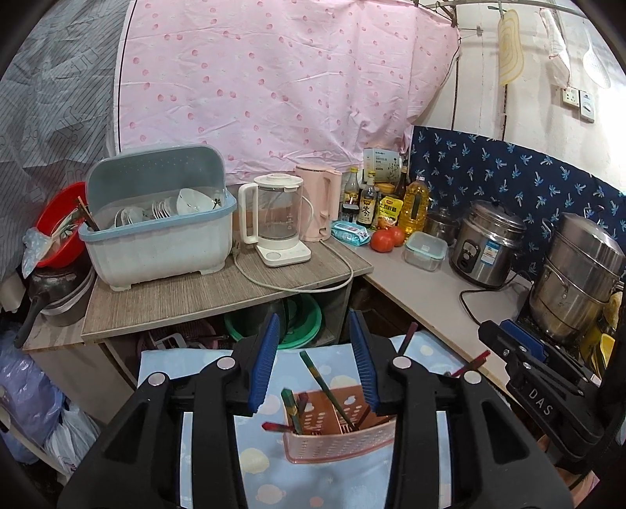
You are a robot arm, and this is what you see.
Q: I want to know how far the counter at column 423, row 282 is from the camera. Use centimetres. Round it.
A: Approximately 70 cm.
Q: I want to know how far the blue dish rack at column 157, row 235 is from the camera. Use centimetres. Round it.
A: Approximately 44 cm.
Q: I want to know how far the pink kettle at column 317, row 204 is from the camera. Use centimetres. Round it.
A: Approximately 74 cm.
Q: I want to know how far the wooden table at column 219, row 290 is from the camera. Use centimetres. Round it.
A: Approximately 54 cm.
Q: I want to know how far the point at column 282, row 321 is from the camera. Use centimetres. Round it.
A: Approximately 79 cm.
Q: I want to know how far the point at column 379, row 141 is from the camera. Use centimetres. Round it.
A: Approximately 105 cm.
